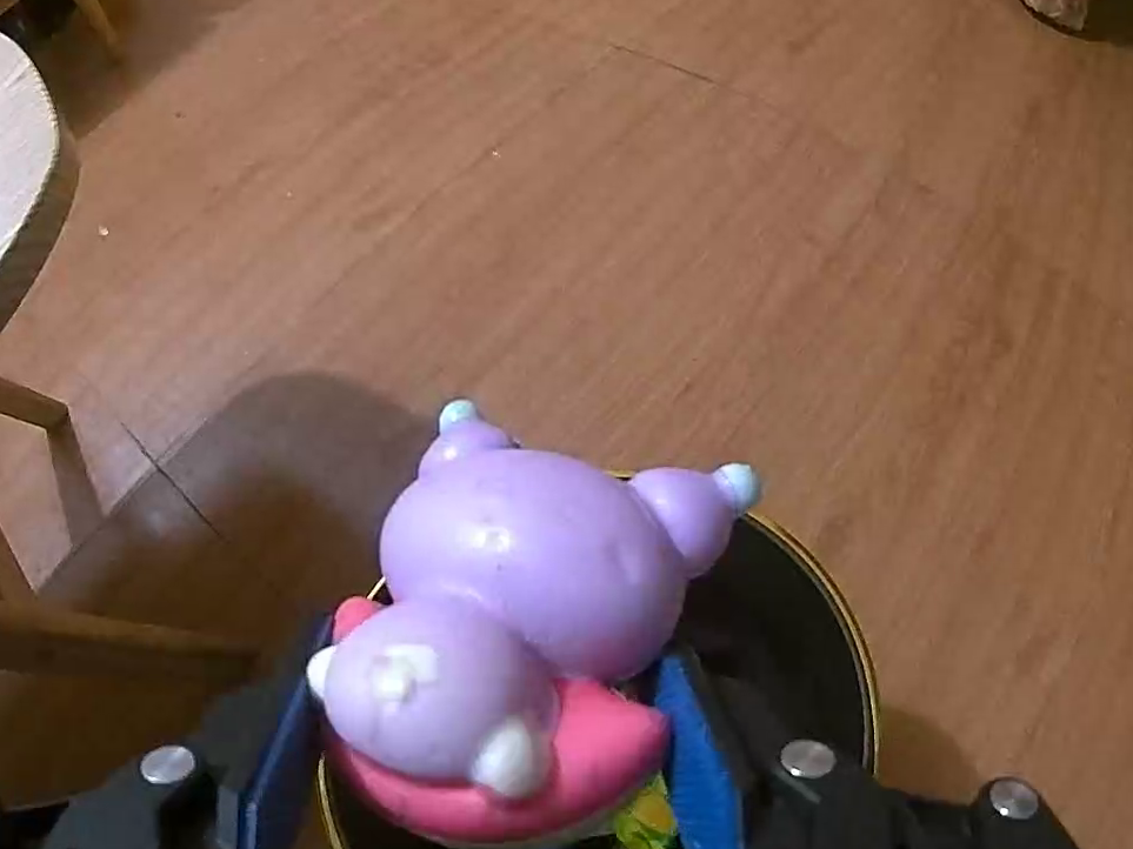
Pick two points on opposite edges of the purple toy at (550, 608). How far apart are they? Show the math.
Actual size ≈ 4.7 cm
Edge pixels: (385, 521), (650, 661)
Size in pixels = sqrt((650 - 385)^2 + (661 - 521)^2) = 300 px
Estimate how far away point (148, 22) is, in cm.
119.2
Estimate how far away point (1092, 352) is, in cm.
59.1
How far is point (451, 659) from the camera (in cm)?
9.0
